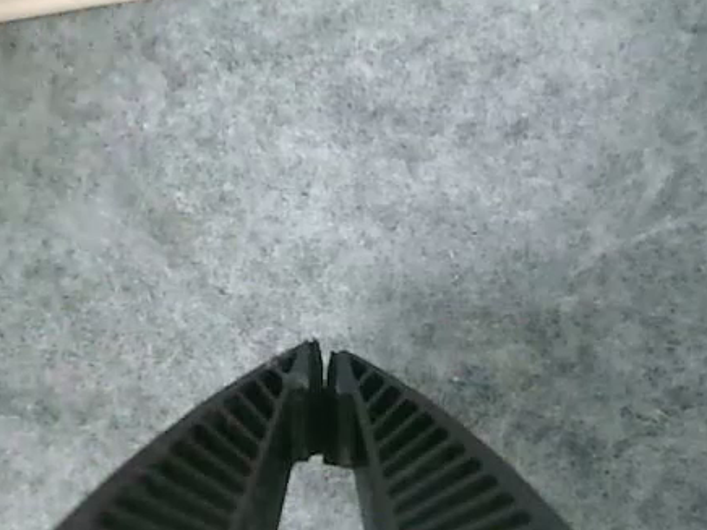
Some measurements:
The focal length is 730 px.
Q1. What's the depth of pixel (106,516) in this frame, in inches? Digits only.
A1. 3.4

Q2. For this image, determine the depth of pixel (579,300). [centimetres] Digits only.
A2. 14.2

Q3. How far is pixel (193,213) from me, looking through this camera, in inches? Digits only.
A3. 6.3

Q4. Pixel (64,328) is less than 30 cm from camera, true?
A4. yes

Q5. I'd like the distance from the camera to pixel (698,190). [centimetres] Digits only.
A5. 14.2

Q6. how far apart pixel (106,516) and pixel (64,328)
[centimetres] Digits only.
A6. 8.4

